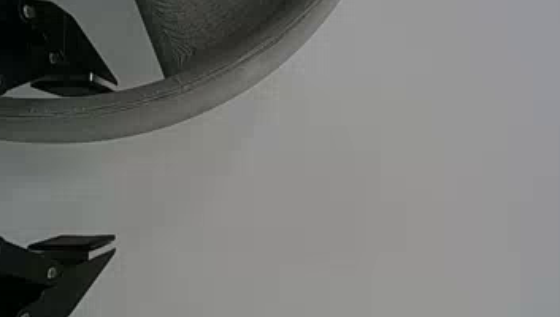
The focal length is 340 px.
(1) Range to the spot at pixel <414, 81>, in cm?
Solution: 24 cm
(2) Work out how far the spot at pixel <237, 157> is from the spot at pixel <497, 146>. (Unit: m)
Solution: 0.18 m
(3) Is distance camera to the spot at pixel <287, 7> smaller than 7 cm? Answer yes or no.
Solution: no
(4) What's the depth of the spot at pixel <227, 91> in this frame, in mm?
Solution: 126 mm
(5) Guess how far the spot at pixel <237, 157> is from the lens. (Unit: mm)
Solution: 229 mm
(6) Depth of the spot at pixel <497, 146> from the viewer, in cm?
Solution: 25 cm
